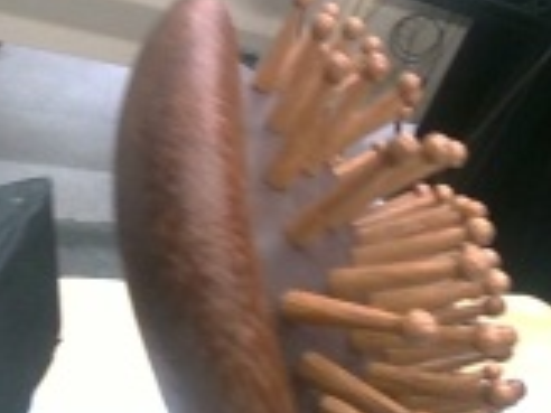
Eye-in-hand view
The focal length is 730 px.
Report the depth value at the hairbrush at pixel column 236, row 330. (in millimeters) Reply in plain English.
63 mm or so.
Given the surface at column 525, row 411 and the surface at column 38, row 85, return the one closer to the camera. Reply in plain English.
It's the surface at column 525, row 411.
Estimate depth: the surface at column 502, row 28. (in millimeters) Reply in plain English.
1258 mm from the camera.
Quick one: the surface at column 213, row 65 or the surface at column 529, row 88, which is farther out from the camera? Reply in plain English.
The surface at column 529, row 88 is further away.
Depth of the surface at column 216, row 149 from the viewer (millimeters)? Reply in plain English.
Depth: 64 mm.
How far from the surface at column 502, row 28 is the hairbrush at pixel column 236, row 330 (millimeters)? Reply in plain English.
roughly 1298 mm
